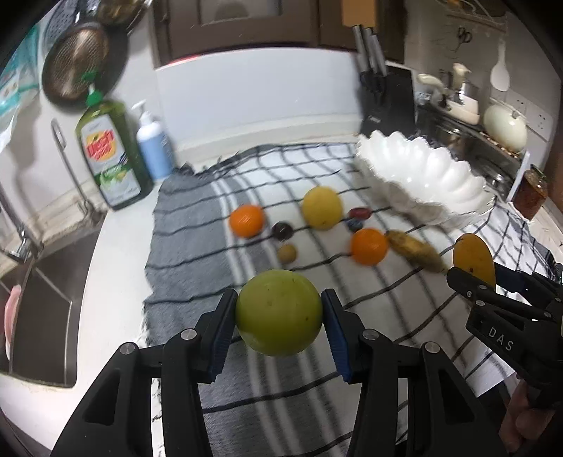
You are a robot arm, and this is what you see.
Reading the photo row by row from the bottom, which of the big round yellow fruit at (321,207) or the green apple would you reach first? the green apple
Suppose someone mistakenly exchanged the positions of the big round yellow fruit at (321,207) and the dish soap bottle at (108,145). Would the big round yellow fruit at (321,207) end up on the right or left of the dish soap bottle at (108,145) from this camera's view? left
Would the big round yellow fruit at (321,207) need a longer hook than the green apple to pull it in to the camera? yes
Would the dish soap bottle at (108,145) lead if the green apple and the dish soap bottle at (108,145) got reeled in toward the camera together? no
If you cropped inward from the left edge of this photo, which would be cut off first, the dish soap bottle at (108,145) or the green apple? the dish soap bottle
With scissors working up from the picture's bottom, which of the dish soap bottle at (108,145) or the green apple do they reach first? the green apple
